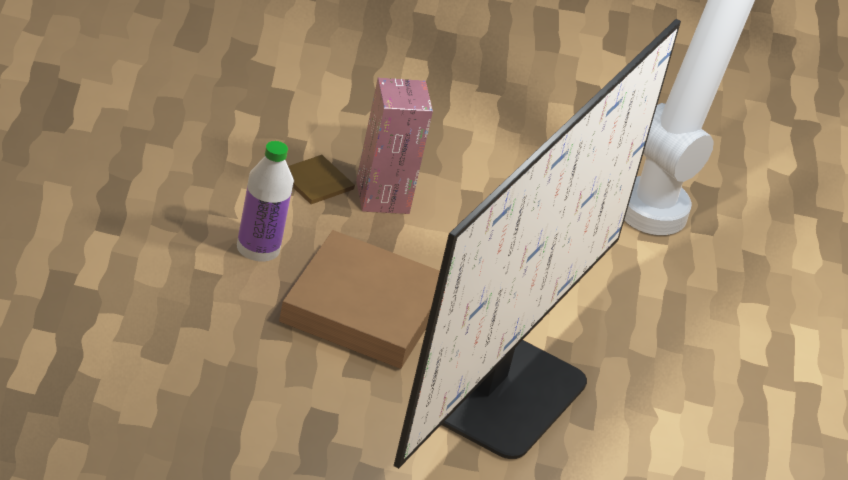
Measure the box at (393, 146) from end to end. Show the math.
Real span ≈ 19.8 cm
Opposite edges: (380, 211), (408, 80)
Span in pixels = √((408 − 380)² + (211 − 80)²) = 134 px
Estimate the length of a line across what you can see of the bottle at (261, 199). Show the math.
Real span ≈ 6.0 cm
Opposite edges: (245, 196), (288, 205)
Span in pixels = √((288 − 245)² + (205 − 196)²) = 44 px
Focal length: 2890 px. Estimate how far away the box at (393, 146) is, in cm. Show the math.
Depth = focal length × real span / span in pixels = 2890 × 19.8 / 134 = 427.0 cm
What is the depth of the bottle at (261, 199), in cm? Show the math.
Depth = focal length × real span / span in pixels = 2890 × 6.0 / 44 = 394.1 cm
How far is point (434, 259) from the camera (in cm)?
406.2
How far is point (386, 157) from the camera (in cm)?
405.9
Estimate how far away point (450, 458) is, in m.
3.746
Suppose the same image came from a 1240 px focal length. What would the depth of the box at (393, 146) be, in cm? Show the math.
Depth = focal length × real span / span in pixels = 1240 × 19.8 / 134 = 183.2 cm
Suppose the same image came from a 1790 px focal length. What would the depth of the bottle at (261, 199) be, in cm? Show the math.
Depth = focal length × real span / span in pixels = 1790 × 6.0 / 44 = 244.1 cm
